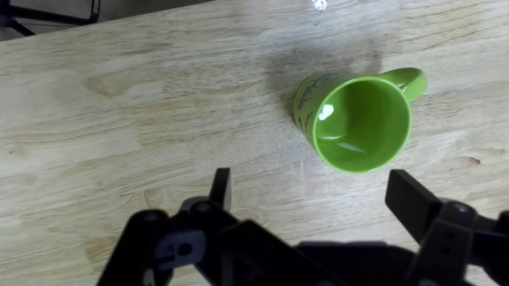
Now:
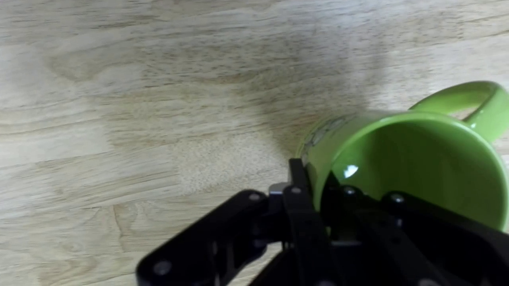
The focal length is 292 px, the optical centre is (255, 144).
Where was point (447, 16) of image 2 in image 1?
[390, 37]
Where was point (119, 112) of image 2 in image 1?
[145, 119]
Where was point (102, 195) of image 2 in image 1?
[135, 184]
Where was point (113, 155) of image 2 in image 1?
[142, 152]
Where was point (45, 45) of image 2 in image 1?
[83, 69]
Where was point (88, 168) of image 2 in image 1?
[122, 163]
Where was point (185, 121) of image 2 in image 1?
[198, 123]
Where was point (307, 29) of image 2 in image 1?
[289, 50]
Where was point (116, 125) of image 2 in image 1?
[143, 129]
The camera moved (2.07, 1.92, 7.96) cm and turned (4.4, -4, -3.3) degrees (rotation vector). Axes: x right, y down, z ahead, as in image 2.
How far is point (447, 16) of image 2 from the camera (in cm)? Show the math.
Match in image 1: (390, 37)
Lens distortion: small
Corrected for the turn = (390, 37) rotated by (-4.4, 4, 3.3) degrees = (417, 67)
Shift in y = 67 - 16 = 51 px
Pixels from centre = 67 - 144 = -77 px
Depth = (focal length × move down - pixels from centre × move ahead) / shift = (292 × 1.92 - (-77) × 7.96) / 51 = (560.64 - (-612.92)) / 51 = 1173.56 / 51 = 23.0 cm
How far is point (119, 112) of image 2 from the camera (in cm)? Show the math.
Match in image 1: (145, 119)
Lens distortion: small
Corrected for the turn = (145, 119) rotated by (-4.4, 4, 3.3) degrees = (169, 136)
Shift in x = 169 - 119 = 50 px
Pixels from centre = 169 - 255 = -86 px
Depth = (focal length × move right - pixels from centre × move ahead) / shift = (292 × 2.07 - (-86) × 7.96) / 50 = (604.44 - (-684.56)) / 50 = 1289 / 50 = 25.8 cm
